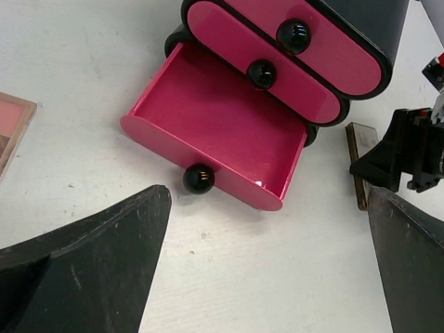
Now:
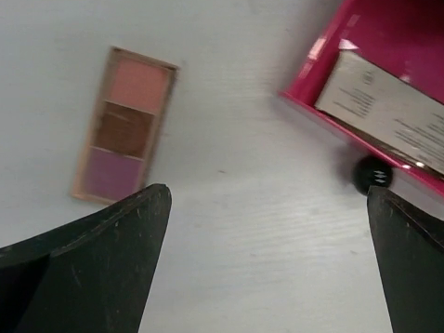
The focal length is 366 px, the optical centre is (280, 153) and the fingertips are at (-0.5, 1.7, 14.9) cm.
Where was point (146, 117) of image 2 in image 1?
[2, 141]
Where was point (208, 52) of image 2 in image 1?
[62, 99]
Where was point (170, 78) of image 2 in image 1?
[27, 113]
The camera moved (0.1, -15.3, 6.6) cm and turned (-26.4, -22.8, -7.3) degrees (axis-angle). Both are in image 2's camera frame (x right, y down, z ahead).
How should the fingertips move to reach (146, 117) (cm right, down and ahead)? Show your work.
In image 1: (2, 141)
Lens distortion: small
Without the rotation = (2, 141) rotated by (26.4, 22.8, 7.3) degrees = (179, -51)
Shift in y = -51 - 117 = -168 px
Pixels from centre = -51 - 153 = -204 px
Depth = (focal length * move down - pixels from centre * move ahead) / shift = (366 * (-15.3) - (-204) * 6.6) / (-168) = (-5599.8 - (-1346.4)) / (-168) = -4253.4 / (-168) = 25.3 cm
Right of the camera = (x - centre x) * depth / focal length = (146 - 280) * 25.3 / 366 = -9.3 cm
Down from the camera = (y - centre y) * depth / focal length = (117 - 153) * 25.3 / 366 = -2.5 cm
Offset = (right, down, depth) - fingertips = (-9.3, -2.5, 25.3) - (-0.5, 1.7, 14.9) = (-8.8, -4.2, 10.4) cm
Between the fingers? no
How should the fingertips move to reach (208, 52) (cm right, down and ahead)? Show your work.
In image 1: (62, 99)
Lens distortion: small
Without the rotation = (62, 99) rotated by (26.4, 22.8, 7.3) degrees = (227, -100)
Shift in y = -100 - 52 = -152 px
Pixels from centre = -100 - 153 = -253 px
Depth = (focal length * move down - pixels from centre * move ahead) / shift = (366 * (-15.3) - (-253) * 6.6) / (-152) = (-5599.8 - (-1669.8)) / (-152) = -3930 / (-152) = 25.9 cm
Right of the camera = (x - centre x) * depth / focal length = (208 - 280) * 25.9 / 366 = -5.1 cm
Down from the camera = (y - centre y) * depth / focal length = (52 - 153) * 25.9 / 366 = -7.1 cm
Offset = (right, down, depth) - fingertips = (-5.1, -7.1, 25.9) - (-0.5, 1.7, 14.9) = (-4.6, -8.8, 11.0) cm
Between the fingers? no
